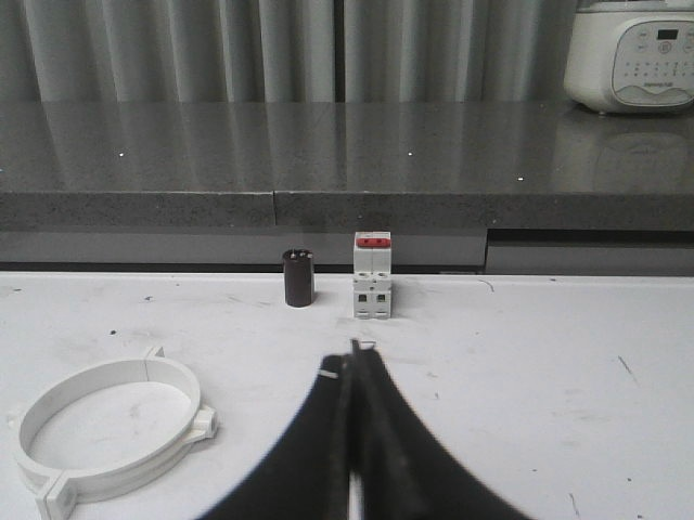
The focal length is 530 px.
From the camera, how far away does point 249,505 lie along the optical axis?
0.064m

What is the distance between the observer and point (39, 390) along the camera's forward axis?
16.65 inches

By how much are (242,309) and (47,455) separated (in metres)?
0.212

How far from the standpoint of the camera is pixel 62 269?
62.6 centimetres

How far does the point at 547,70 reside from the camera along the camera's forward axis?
45.10 inches

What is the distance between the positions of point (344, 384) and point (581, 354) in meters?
0.413

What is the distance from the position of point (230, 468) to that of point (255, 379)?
9.1 cm

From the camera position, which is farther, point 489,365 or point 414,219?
point 414,219

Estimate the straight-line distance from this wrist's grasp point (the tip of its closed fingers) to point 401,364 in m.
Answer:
0.336

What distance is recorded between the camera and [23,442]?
355 mm

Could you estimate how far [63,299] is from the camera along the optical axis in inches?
21.88

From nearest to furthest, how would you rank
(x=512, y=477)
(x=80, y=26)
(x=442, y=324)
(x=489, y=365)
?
(x=512, y=477) < (x=489, y=365) < (x=442, y=324) < (x=80, y=26)

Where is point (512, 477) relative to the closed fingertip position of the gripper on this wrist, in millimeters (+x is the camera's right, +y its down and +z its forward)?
(102, 111, 219)

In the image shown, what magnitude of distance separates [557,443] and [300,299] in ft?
0.863

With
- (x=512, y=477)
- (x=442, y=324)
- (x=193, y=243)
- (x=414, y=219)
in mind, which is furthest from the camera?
(x=193, y=243)

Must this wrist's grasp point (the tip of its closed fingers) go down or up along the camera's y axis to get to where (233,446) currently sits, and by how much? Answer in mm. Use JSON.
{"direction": "down", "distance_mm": 103}

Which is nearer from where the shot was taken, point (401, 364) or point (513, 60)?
point (401, 364)

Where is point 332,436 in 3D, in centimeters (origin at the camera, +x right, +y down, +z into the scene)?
(-0.2, 2.8, 8.1)

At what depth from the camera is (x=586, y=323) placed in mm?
498

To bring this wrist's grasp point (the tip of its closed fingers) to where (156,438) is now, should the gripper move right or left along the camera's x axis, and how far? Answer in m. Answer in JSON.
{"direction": "left", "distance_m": 0.133}

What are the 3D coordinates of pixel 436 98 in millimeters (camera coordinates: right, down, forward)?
(203, -327, 1172)

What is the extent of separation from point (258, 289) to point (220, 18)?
2.510ft

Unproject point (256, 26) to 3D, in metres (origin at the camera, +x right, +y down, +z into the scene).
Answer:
(-0.182, -0.463, 1.125)

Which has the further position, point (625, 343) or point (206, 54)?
point (206, 54)

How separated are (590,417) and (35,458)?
1.251 feet

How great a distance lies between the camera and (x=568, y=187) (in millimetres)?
556

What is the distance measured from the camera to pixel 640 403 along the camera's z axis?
396 mm
